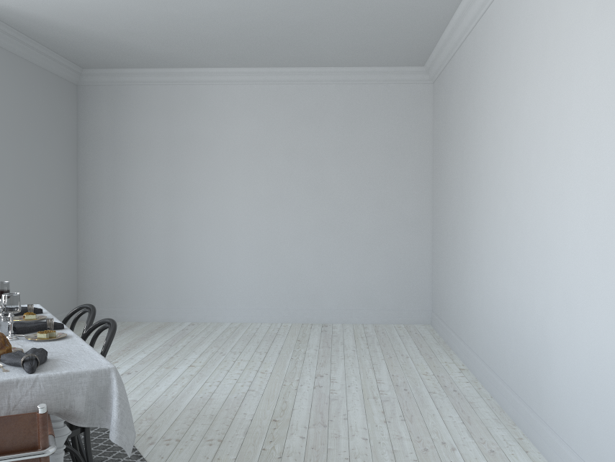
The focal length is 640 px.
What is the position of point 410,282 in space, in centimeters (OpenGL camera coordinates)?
(136, -67, -840)

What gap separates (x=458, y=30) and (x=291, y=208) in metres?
3.25

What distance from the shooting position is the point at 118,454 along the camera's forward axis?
381 centimetres

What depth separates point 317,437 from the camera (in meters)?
4.12

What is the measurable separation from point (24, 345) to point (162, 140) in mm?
5951

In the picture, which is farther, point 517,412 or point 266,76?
point 266,76

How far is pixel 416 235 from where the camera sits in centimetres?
839

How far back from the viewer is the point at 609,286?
2.94m

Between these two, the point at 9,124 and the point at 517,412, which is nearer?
the point at 517,412

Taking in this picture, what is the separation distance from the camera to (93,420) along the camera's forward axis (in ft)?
8.02

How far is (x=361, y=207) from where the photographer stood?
27.6ft

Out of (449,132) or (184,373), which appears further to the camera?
(449,132)

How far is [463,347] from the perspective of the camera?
6.26 meters

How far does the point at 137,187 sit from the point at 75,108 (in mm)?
1336

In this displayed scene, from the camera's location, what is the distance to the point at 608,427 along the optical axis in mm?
2956

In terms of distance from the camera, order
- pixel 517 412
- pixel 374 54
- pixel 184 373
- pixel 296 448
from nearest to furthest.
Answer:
1. pixel 296 448
2. pixel 517 412
3. pixel 184 373
4. pixel 374 54

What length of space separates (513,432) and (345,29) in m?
4.25

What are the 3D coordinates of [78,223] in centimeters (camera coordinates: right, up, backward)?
(-308, 10, -859)

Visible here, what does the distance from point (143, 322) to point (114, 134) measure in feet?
8.33

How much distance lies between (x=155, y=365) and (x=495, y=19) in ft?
14.1

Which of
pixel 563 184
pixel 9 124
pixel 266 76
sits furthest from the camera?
pixel 266 76

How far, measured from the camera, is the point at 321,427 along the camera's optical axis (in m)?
4.30

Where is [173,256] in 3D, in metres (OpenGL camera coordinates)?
(-1.78, -0.34, -8.54)
